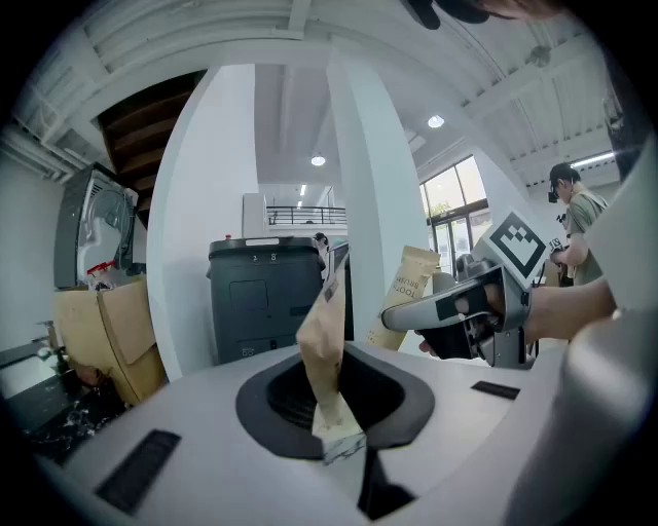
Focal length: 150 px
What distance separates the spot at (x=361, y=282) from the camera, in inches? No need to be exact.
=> Somewhere near 22 inches.
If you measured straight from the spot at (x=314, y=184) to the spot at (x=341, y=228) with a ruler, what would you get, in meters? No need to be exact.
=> 2.17 meters
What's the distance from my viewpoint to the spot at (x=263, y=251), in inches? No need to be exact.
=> Around 25 inches.
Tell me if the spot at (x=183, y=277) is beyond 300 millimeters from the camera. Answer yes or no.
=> Yes
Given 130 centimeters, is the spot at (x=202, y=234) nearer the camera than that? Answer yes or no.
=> Yes
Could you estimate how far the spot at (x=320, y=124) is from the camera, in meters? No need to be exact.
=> Looks like 3.62 meters.
